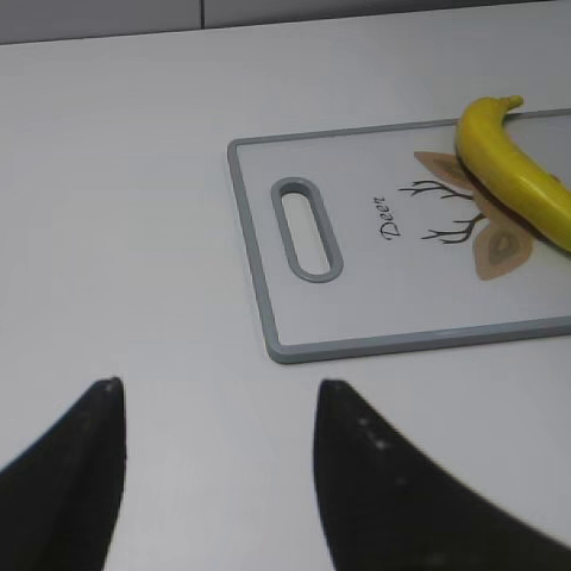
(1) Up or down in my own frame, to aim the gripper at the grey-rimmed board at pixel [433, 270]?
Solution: Down.
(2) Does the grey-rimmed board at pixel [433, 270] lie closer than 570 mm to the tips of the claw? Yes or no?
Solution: Yes.
